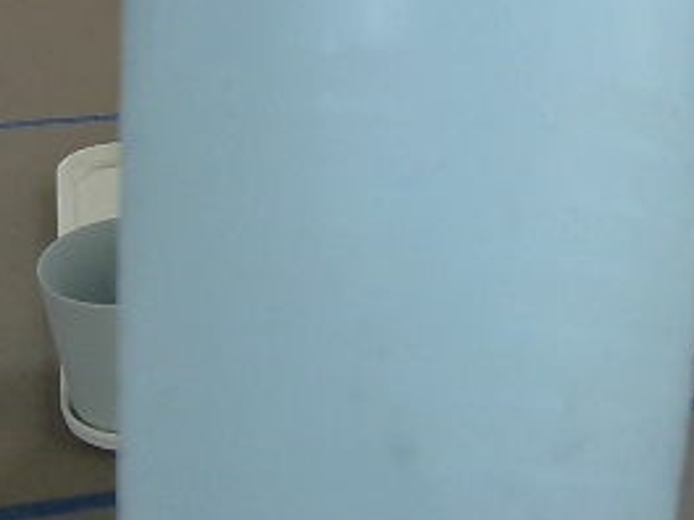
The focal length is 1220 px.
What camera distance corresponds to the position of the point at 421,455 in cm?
12.8

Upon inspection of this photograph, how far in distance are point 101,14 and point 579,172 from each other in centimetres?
101.2

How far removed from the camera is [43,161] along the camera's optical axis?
0.834 metres

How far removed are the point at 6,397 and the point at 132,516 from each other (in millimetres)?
488

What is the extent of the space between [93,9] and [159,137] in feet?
3.311

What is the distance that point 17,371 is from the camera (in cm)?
63.1

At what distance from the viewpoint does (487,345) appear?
128mm

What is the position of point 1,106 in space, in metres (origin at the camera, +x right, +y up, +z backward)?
(-0.256, 0.115, -0.911)

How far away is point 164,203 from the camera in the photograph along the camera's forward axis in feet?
0.452

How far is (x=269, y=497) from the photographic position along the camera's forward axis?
132 millimetres

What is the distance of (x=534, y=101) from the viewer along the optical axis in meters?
0.125

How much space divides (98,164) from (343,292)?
28.20 inches

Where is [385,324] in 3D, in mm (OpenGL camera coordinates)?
(4, -7, -127)

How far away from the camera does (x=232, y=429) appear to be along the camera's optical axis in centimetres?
13.4

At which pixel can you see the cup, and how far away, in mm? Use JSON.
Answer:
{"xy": [411, 321], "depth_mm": 126}
